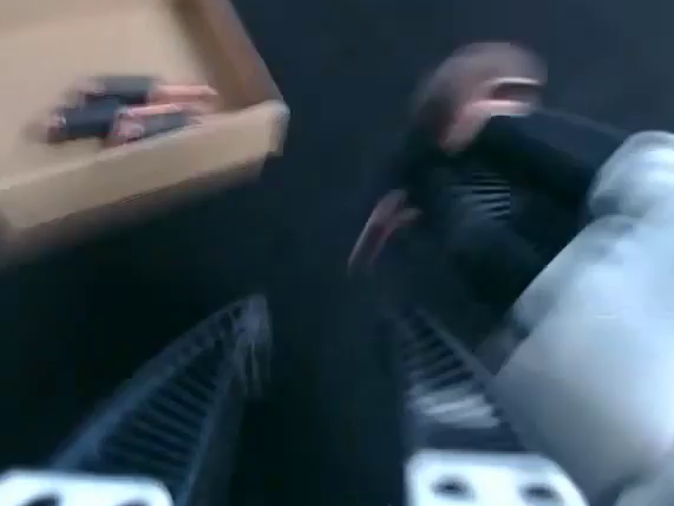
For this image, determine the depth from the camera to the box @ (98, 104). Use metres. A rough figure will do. That's 0.31 m.
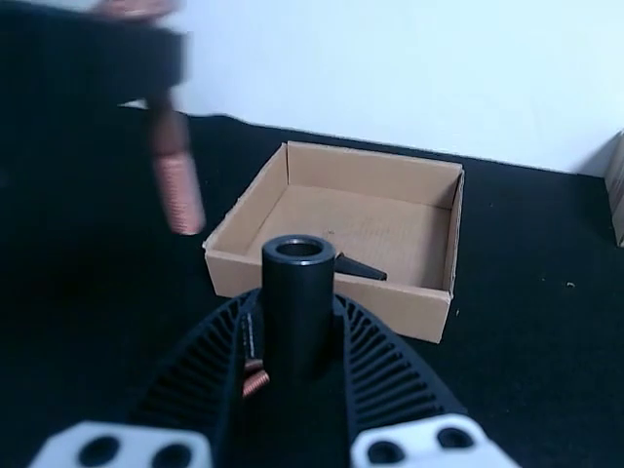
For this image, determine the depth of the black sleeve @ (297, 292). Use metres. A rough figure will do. That's 0.11 m.
